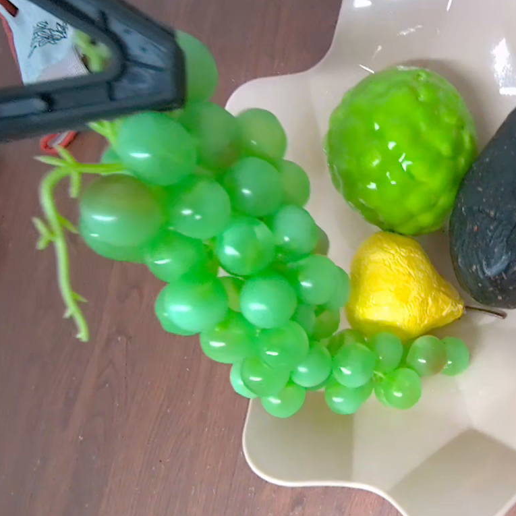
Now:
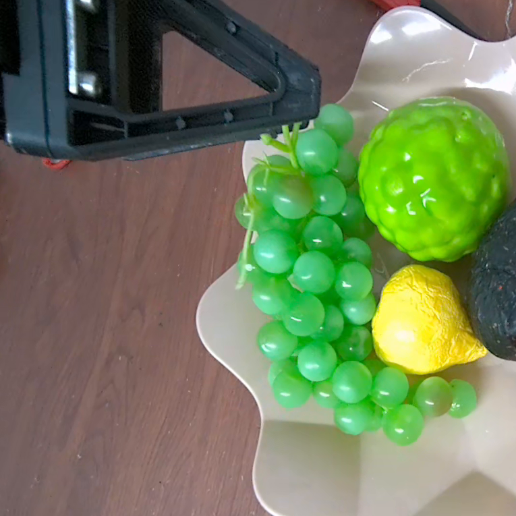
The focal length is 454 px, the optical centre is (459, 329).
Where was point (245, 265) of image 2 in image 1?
moved
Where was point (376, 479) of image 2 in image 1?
[373, 446]
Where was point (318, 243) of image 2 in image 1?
moved
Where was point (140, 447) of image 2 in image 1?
[140, 426]
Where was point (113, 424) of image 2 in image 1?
[113, 404]
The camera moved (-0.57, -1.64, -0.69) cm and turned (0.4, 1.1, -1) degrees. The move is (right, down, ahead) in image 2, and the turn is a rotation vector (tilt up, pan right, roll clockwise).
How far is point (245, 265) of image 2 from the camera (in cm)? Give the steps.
Match in image 1: it moved, so can't triangulate
Estimated depth ≈ 21.2 cm
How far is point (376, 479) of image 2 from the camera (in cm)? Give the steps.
Match in image 1: (373, 446)
Lens distortion: small, but non-square pixels can throw off triangulation
Estimated depth ≈ 22.8 cm
